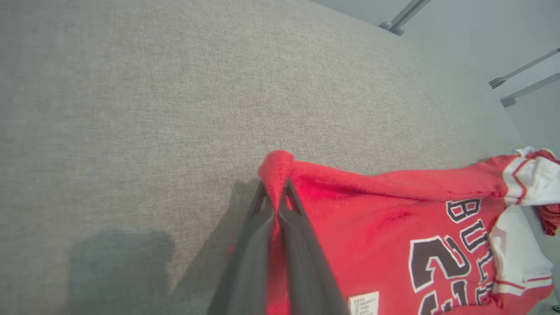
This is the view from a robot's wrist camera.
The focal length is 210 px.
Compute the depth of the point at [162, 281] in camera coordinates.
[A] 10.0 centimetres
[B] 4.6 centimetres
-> [A]
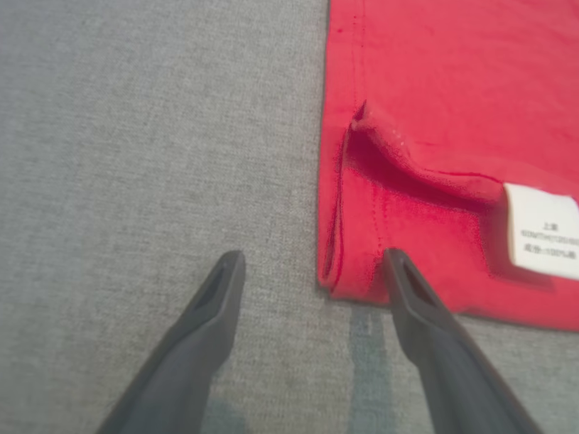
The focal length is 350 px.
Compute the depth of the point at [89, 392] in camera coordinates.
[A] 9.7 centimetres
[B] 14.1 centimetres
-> [A]
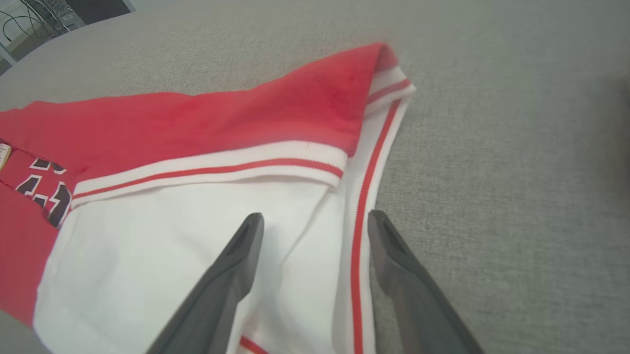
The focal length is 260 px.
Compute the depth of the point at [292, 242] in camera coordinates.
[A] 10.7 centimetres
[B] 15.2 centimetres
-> [A]
